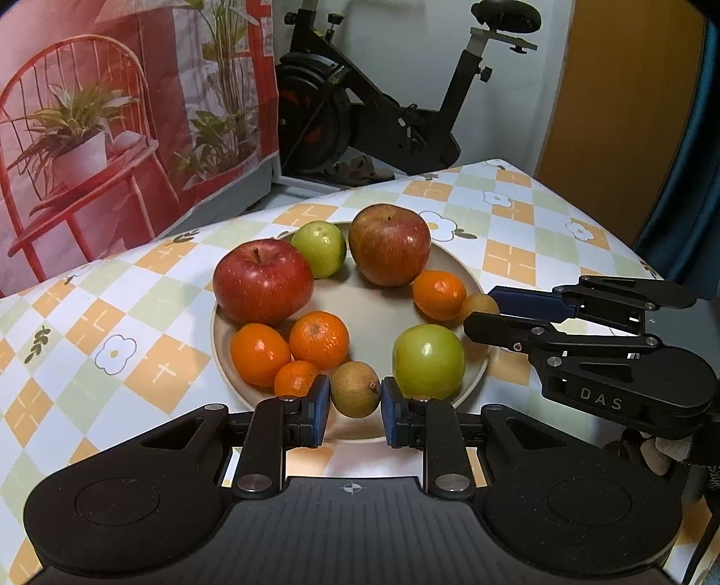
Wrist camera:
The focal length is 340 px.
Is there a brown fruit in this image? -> Yes
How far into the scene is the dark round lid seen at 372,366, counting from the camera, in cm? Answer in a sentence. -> I can't answer that: there isn't a dark round lid in the photo.
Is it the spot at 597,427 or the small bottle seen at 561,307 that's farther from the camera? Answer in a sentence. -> There isn't a small bottle in this view.
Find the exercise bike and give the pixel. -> 378,104
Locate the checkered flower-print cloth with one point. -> 135,342
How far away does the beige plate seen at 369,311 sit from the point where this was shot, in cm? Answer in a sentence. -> The distance between the lens and the beige plate seen at 369,311 is 26 cm.
